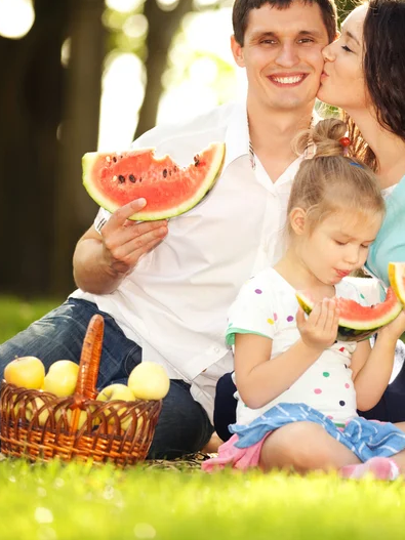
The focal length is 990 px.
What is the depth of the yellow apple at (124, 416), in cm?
413.7
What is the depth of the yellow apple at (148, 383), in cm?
418.4
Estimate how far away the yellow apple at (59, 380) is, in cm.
417.6
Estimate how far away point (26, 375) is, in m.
4.184
